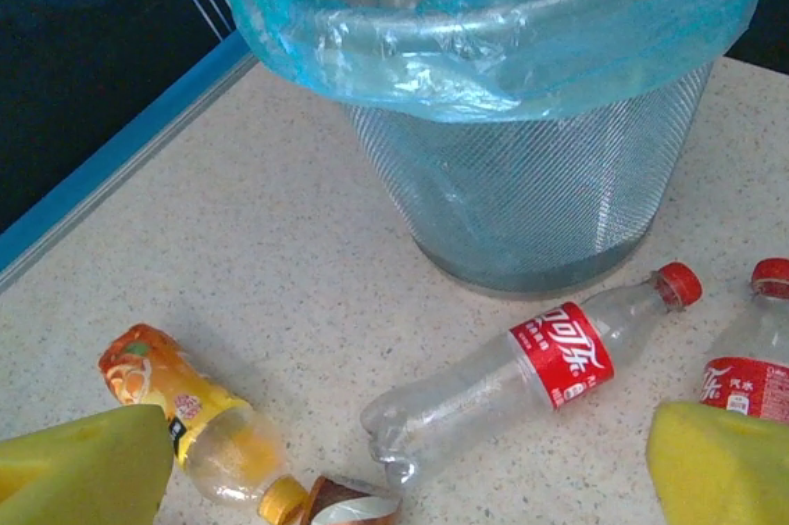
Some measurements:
Which is more compact in actual size, the red-and-white label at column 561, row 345 or the red cap at column 778, row 278?
The red cap

Getting the red-and-white label to the red cap at column 778, row 278 means moving it which way on screen, right or left?
Right

